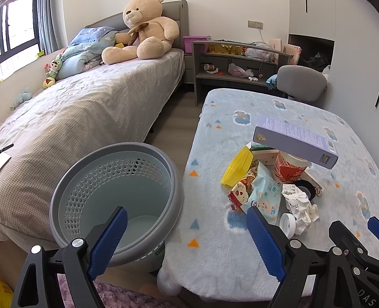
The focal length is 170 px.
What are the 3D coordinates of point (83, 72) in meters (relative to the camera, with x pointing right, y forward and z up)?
(-0.978, 1.178, 0.790)

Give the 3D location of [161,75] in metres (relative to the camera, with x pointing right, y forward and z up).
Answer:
(-0.194, 1.066, 0.558)

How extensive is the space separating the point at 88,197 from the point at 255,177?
14.70 inches

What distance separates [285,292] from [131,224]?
1.612ft

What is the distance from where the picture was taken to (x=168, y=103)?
1.55 meters

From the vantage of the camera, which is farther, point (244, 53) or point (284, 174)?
point (244, 53)

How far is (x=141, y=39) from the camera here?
4.103 feet

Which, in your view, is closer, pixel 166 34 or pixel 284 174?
pixel 284 174

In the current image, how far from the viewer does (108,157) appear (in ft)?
1.17

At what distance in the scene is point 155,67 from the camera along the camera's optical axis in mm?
967

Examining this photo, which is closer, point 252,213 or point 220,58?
point 252,213

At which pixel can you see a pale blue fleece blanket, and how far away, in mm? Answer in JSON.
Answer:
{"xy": [280, 111], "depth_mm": 510}

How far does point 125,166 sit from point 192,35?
1908 mm

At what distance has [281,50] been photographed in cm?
116.4

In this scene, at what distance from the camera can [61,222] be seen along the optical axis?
22.0cm

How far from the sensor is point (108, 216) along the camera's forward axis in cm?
40.5

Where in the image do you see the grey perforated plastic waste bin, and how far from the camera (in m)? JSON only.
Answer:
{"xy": [79, 184], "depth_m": 0.315}

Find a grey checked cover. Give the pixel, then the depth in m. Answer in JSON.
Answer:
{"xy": [73, 120], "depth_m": 0.455}

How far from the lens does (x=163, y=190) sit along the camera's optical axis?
36.8cm

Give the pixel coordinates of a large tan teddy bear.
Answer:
(143, 28)

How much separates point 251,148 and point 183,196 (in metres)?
0.15
